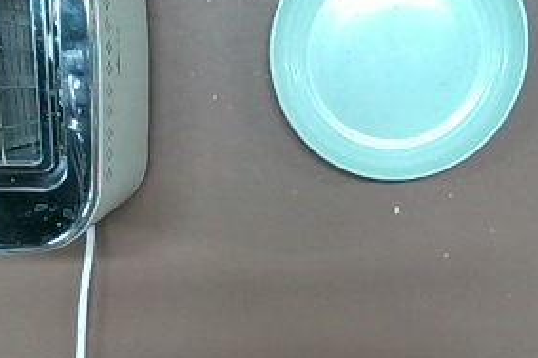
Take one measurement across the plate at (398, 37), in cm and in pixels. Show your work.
Physical size ≈ 19.8 cm
Opposite edges: (270, 47), (527, 47)
Size in pixels = 527 − 270 = 257 px
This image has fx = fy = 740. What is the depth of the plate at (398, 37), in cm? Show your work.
Distance = focal length × physical size / size in pixels = 740 × 19.8 / 257 = 57.0 cm
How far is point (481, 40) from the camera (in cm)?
57.6
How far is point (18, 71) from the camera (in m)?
0.468
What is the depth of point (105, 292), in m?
0.646
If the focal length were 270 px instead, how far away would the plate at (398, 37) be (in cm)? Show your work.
Distance = focal length × physical size / size in pixels = 270 × 19.8 / 257 = 20.8 cm
